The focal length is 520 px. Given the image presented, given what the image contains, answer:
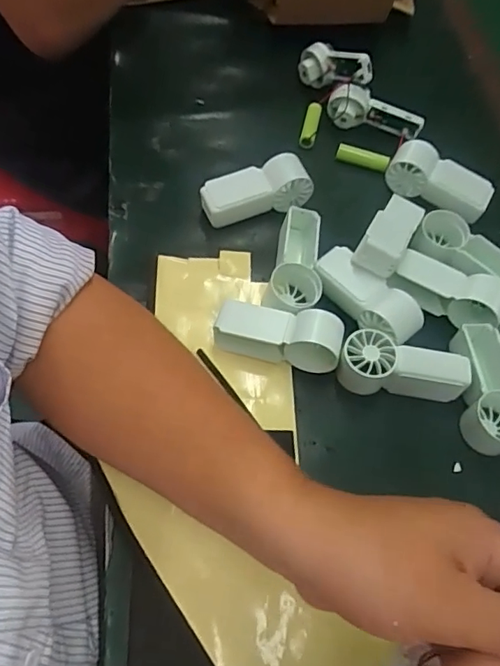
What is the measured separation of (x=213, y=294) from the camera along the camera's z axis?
422 mm

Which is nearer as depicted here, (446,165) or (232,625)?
(232,625)

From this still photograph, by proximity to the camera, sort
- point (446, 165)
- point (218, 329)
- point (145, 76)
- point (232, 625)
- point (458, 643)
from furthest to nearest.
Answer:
point (145, 76)
point (446, 165)
point (218, 329)
point (232, 625)
point (458, 643)

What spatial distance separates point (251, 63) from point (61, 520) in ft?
1.583

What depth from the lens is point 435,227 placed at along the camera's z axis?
1.497 feet

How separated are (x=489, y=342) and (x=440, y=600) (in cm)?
24.1

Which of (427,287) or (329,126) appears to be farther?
(329,126)

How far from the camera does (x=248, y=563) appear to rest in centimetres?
31.8

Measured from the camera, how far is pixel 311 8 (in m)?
0.560

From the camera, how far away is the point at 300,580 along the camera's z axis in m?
0.231

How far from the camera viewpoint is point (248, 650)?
0.993 ft

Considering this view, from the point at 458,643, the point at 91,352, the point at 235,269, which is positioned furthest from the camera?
the point at 235,269

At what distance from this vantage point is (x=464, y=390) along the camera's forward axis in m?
0.382

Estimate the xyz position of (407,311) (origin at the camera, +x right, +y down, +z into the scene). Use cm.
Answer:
(12.1, -1.6, 40.3)

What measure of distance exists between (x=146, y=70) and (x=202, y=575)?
49.6cm

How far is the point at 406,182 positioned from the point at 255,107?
0.173 m

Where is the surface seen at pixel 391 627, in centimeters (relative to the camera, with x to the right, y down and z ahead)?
(5.7, 12.0, 21.0)

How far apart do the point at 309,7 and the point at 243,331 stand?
1.287 feet

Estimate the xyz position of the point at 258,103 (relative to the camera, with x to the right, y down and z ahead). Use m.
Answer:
(0.008, -0.231, 0.536)

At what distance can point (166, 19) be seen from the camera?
1.978ft

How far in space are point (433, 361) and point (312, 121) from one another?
0.923 feet

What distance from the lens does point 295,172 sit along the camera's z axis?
0.442 metres

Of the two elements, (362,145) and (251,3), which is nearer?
(362,145)
